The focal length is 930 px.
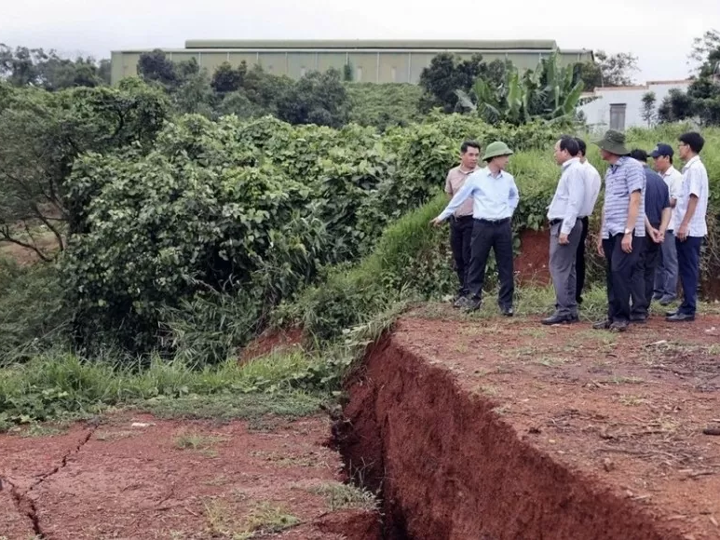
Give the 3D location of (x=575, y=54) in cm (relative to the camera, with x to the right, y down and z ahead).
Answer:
(1135, -1137, 4886)

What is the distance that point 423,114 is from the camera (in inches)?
1253

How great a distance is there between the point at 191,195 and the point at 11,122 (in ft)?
23.1

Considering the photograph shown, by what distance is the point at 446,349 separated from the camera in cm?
718

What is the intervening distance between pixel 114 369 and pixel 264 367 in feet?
6.00

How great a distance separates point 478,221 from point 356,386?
1934 mm

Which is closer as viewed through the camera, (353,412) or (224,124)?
(353,412)

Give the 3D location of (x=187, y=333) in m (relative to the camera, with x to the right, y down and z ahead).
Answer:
(-2.16, 0.80, 11.69)

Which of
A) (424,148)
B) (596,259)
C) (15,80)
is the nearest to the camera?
(596,259)

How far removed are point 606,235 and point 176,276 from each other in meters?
6.32

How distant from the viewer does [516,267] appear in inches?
437

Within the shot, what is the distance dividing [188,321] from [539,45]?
45.0m

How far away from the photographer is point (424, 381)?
6.82 metres

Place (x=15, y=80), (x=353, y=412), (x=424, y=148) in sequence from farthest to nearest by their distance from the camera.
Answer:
(x=15, y=80) → (x=424, y=148) → (x=353, y=412)

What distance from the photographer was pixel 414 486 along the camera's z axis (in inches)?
266

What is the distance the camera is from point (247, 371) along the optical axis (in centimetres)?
922

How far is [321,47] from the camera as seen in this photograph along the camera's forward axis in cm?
5695

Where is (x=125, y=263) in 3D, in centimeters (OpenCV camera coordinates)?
(-312, -9, 1243)

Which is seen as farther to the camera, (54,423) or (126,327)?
(126,327)

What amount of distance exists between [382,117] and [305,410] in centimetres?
2651

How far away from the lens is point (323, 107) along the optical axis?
1258 inches

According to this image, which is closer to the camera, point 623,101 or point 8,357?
point 8,357

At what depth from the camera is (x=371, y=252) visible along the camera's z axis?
12421mm
